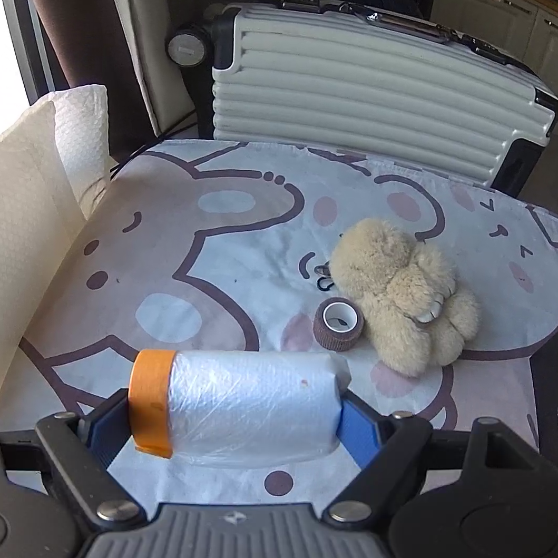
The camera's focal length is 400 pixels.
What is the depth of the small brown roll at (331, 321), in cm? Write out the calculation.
Actual size ≈ 4.3 cm
Edges: (314, 318), (363, 329)
Size in pixels = √((363 - 314)² + (329 - 318)²) = 50 px
Depth = focal length · actual size / size in pixels = 400 · 4.3 / 50 = 34.4 cm
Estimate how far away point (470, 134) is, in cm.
41.9
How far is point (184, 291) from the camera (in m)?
0.371
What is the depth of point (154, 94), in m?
0.458
